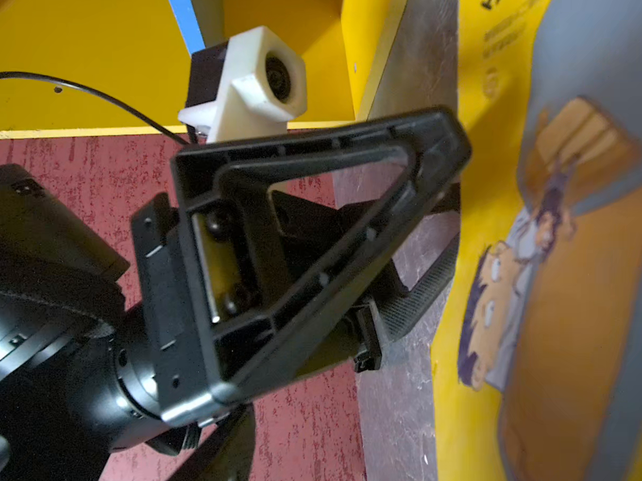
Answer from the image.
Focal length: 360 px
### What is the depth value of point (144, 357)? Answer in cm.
Around 16.4 cm.

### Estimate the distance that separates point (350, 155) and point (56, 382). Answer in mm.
I get 172 mm.

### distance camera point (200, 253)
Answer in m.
About 0.114 m.

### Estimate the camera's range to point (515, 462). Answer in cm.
It's 12.0 cm away.

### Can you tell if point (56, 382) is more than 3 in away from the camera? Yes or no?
Yes

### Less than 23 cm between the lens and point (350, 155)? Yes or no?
Yes

